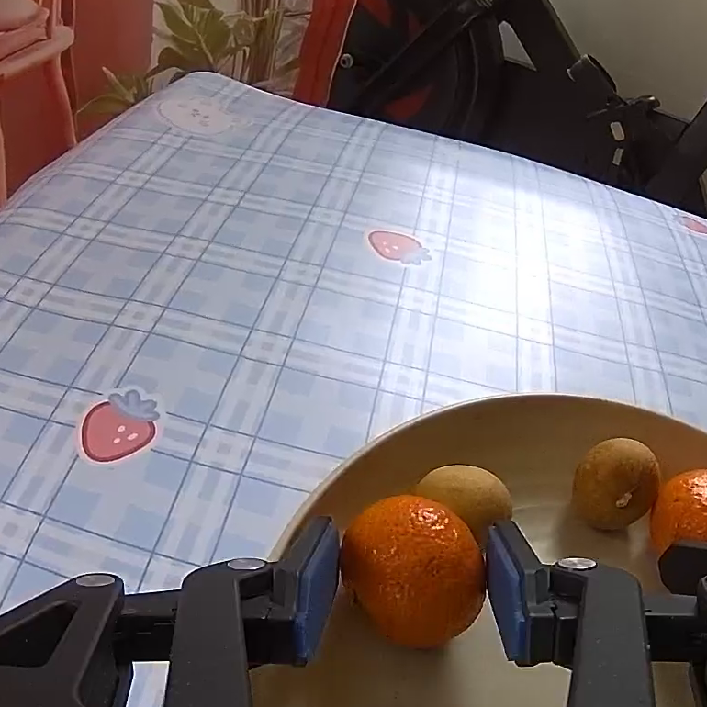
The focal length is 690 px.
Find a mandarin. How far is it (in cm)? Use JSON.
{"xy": [409, 555], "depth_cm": 13.8}
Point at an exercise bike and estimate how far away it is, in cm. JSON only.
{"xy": [424, 61], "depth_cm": 105.1}
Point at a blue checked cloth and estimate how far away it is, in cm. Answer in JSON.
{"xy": [282, 274], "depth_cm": 28.1}
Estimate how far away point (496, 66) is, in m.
1.035
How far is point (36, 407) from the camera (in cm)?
20.3
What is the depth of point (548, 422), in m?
0.213
